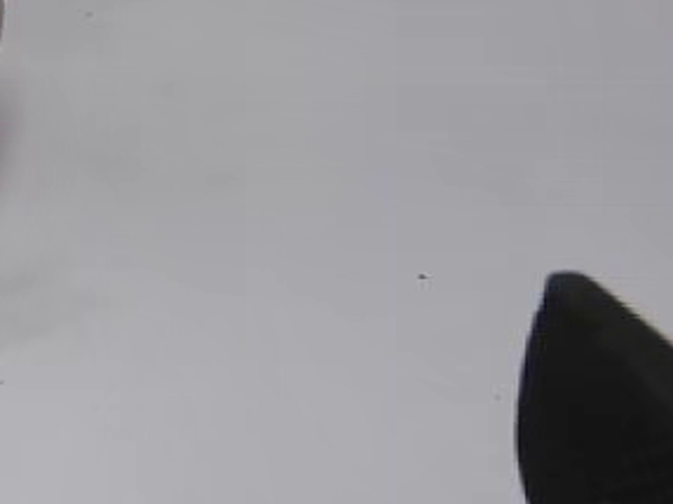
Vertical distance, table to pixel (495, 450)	0.000 meters.
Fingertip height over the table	0.204 meters.
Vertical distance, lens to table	0.315 meters.
